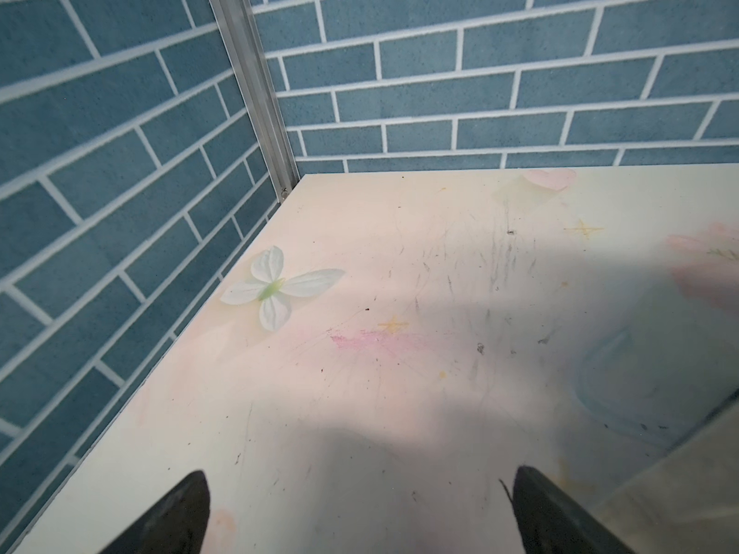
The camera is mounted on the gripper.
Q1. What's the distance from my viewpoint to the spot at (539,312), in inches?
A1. Depth: 9.1 in.

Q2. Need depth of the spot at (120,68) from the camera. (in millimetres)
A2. Its depth is about 279 mm.

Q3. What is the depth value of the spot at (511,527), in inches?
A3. It's roughly 5.5 in from the lens.

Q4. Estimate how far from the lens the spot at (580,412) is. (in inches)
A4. About 6.9 in.

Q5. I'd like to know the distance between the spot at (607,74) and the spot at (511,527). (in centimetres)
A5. Somewhere around 40.0 cm.

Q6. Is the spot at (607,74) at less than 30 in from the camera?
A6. yes

